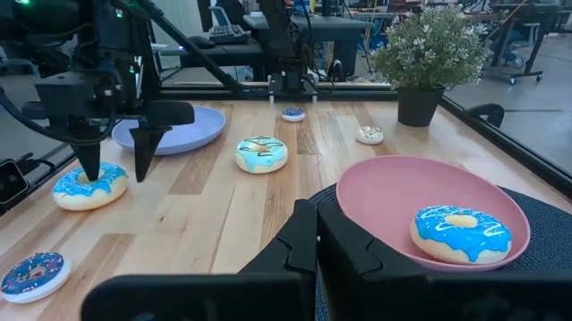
Were the dark blue sprinkled donut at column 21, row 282 dragged directly toward the gripper, would it drift left or right in this view? right
Suppose the robot wants the dark blue sprinkled donut to leave its view as fast as possible. Should it rotate the camera left or right? right
